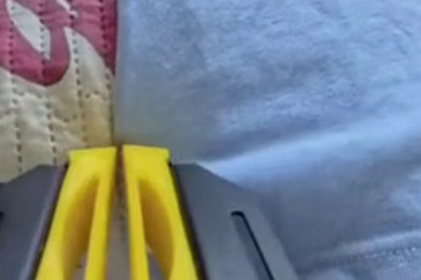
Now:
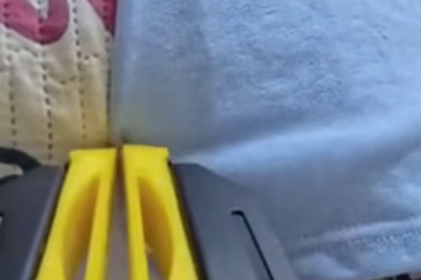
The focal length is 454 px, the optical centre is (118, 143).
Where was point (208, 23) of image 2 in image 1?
[207, 39]
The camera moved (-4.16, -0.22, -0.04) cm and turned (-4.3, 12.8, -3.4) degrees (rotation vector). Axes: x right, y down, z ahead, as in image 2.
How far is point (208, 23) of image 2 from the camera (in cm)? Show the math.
In image 1: (207, 39)
Lens distortion: small
With the camera's turn undone = (207, 39) rotated by (4.3, -12.8, 3.4) degrees = (112, 7)
Parallax in x = 112 − 208 = -96 px
Pixels from centre = 112 − 118 = -6 px
Depth = (focal length × move right − pixels from centre × move ahead) ÷ parallax = (454 × (-4.16) − (-6) × (-0.04)) ÷ (-96) = (-1888.64 − 0.24) ÷ (-96) = -1888.88 ÷ (-96) = 19.7 cm
